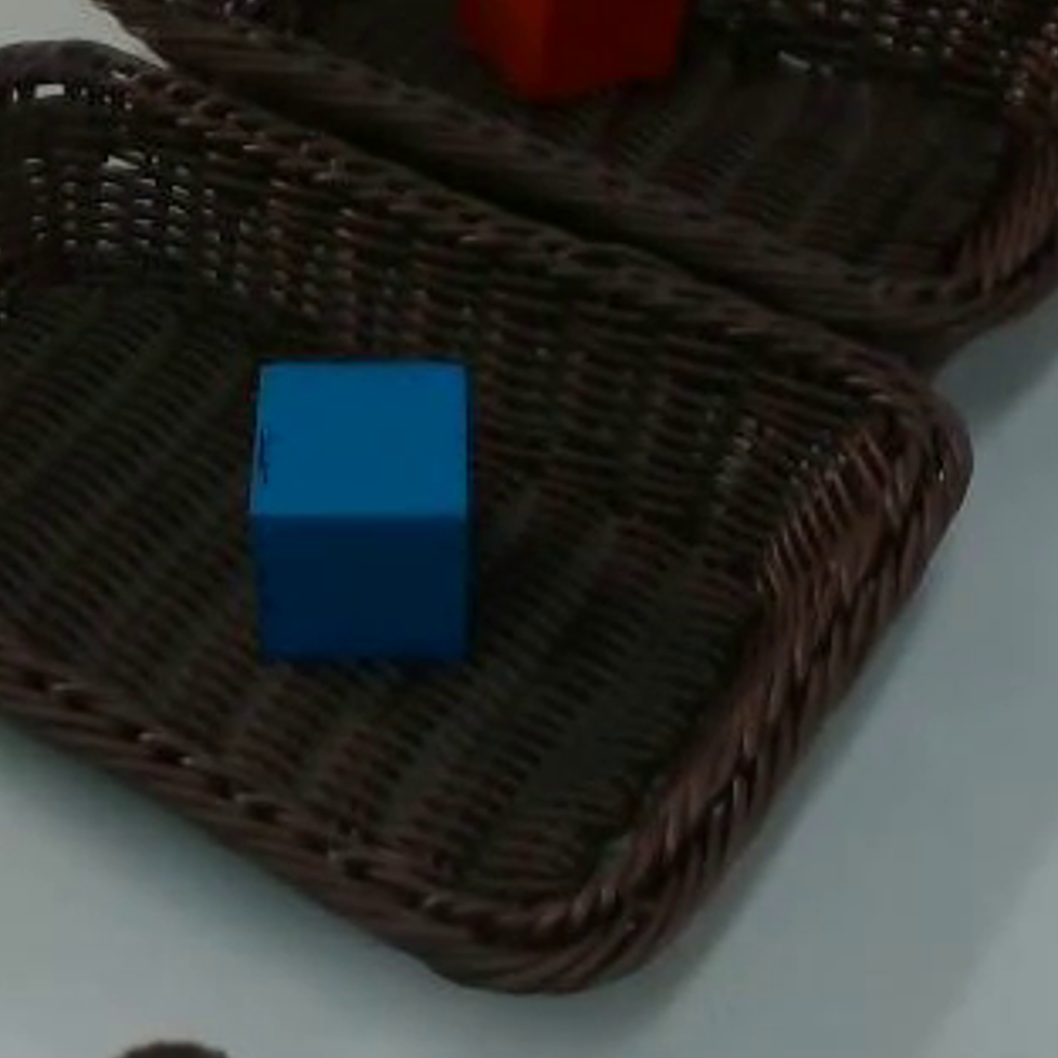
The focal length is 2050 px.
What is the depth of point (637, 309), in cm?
49.7
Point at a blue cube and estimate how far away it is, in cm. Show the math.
Pixel: (359, 508)
Opposite edges: (359, 359), (359, 660)
Span in pixels = 660 - 359 = 301 px
Real span: about 7.1 cm
Distance = focal length * real span / span in pixels = 2050 * 7.1 / 301 = 48.4 cm
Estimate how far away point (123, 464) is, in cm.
53.3
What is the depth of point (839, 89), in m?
0.626
